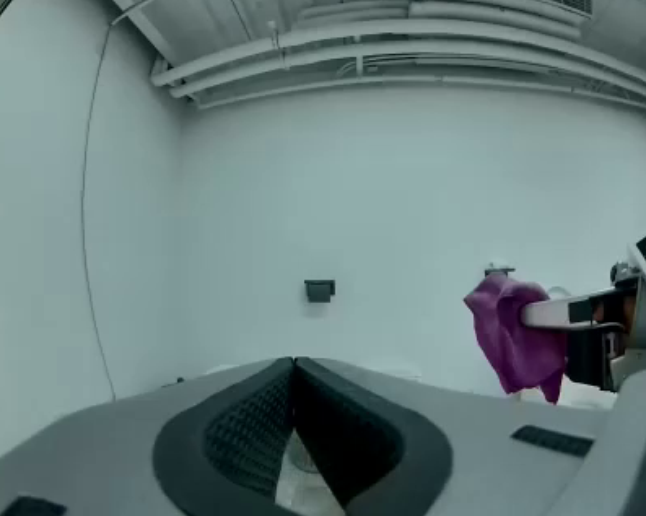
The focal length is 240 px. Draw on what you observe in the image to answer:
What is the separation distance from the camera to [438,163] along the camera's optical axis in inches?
62.15

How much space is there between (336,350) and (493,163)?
1699 mm

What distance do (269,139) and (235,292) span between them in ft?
3.809

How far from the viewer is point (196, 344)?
5.413 feet

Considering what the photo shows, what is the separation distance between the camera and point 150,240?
56.60 inches

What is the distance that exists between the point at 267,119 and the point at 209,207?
2.708 feet

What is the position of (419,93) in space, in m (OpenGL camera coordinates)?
(0.764, 1.232, -1.617)

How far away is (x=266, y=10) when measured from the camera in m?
1.217

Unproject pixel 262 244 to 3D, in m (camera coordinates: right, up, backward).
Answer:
(-0.411, 0.088, -1.644)

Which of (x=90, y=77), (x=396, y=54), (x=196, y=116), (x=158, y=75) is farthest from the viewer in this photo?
(x=196, y=116)

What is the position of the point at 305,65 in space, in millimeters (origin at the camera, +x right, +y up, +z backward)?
(-108, 1557, -1666)

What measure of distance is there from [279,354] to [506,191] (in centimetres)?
193.4

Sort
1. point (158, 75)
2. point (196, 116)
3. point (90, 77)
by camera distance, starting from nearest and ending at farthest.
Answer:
point (90, 77)
point (158, 75)
point (196, 116)

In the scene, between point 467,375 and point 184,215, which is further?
point 184,215

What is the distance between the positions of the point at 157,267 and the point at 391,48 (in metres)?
2.203

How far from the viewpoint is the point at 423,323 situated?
1532mm

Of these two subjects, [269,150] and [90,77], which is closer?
[90,77]

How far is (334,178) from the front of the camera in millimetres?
1631

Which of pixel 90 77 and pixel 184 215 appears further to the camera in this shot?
pixel 184 215

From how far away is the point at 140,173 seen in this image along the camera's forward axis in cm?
131.2

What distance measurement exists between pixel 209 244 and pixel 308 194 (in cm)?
81.4

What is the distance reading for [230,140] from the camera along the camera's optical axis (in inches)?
67.62

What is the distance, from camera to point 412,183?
1587 millimetres
